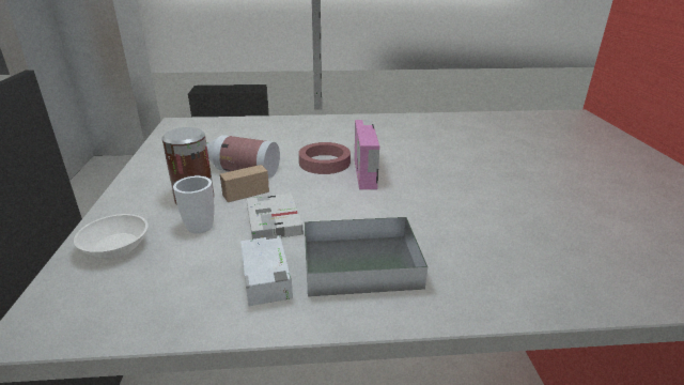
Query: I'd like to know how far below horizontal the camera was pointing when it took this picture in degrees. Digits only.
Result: 29
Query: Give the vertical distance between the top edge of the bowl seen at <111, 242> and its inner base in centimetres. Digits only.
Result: 2.2
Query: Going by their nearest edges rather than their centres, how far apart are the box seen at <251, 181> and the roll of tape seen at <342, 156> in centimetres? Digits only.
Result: 9.6
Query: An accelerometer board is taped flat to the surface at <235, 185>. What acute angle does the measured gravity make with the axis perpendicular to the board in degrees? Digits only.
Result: 90
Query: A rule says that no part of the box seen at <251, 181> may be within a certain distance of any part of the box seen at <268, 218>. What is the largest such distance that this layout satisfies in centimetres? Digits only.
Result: 3.3
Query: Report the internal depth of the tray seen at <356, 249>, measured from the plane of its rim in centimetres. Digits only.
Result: 3.4
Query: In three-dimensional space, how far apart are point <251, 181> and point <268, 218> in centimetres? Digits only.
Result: 11.2
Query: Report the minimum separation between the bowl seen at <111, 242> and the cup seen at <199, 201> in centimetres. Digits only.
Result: 4.6
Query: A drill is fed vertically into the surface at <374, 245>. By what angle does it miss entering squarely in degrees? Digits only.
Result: 0
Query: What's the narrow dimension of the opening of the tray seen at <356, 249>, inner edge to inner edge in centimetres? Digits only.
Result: 11.5
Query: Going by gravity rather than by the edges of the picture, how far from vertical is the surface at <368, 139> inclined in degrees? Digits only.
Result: 90
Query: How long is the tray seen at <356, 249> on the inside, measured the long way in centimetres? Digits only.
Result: 14.7
